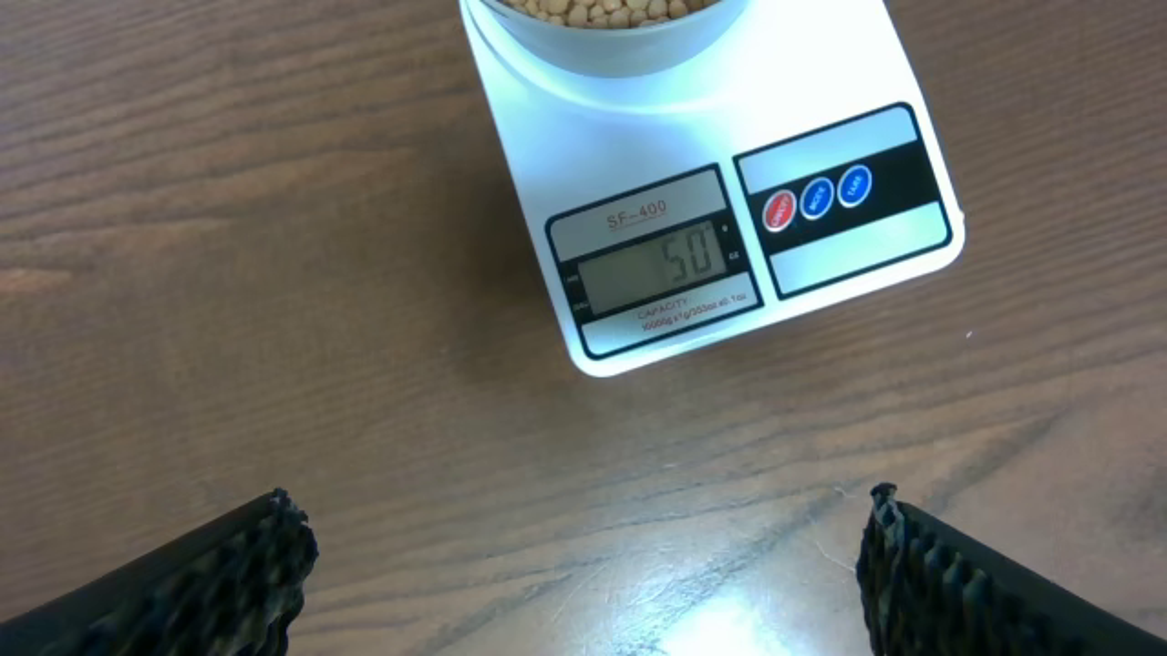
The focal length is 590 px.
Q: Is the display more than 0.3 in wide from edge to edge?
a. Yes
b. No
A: a
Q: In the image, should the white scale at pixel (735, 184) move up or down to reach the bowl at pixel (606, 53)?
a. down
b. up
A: b
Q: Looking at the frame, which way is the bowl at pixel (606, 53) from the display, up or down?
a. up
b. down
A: a
